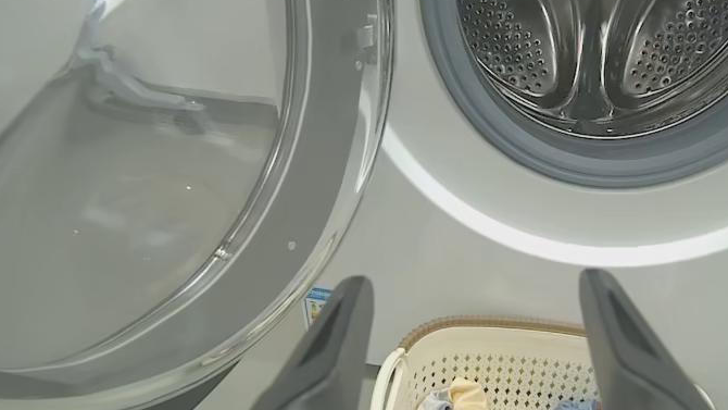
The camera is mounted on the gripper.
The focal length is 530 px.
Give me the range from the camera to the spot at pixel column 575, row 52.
45.2 centimetres, roughly.
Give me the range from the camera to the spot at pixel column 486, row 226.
50.2 centimetres, roughly.
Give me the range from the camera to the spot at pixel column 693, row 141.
42.2 centimetres, roughly.
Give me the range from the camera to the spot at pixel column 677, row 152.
42.9 centimetres, roughly.
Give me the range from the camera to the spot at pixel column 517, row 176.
48.0 centimetres, roughly.
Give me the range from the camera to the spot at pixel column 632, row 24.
42.3 centimetres, roughly.
